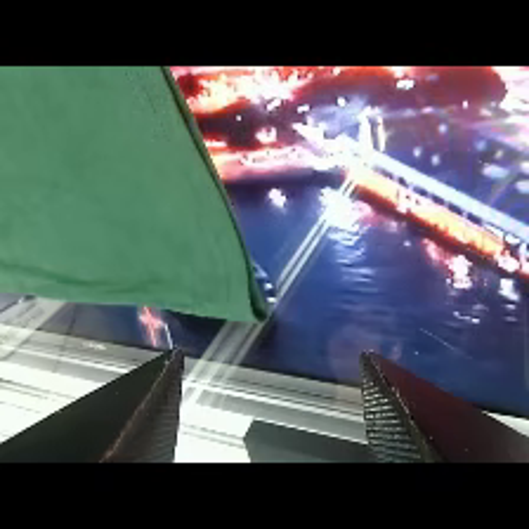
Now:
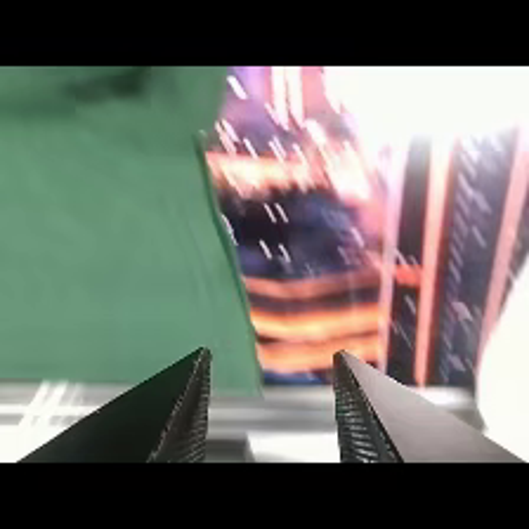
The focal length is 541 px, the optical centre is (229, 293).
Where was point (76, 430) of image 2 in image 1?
on the gripper
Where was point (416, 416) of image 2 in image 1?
on the gripper
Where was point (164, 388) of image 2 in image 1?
on the gripper
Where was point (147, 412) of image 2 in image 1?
on the gripper
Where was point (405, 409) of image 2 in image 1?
on the gripper
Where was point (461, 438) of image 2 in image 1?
on the gripper
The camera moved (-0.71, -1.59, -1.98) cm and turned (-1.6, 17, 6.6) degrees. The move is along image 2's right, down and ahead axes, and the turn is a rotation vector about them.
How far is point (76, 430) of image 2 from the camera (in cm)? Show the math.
In image 1: it moves with the camera, so can't triangulate
Depth ~ 11.5 cm
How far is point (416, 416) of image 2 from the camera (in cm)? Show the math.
In image 1: it moves with the camera, so can't triangulate
Depth ~ 12.5 cm
